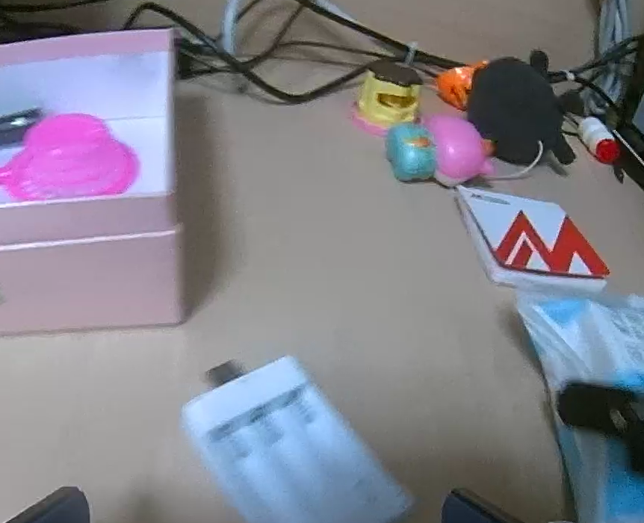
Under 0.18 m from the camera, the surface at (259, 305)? nope
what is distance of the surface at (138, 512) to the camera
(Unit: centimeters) Roughly 16.3 cm.
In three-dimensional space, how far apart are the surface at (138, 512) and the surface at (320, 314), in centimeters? I'd say 11.7 cm.
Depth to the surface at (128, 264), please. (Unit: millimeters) Around 198 mm.
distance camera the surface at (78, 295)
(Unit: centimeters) About 20.2 cm from the camera.
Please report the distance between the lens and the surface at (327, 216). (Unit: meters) Roughly 0.302 m.
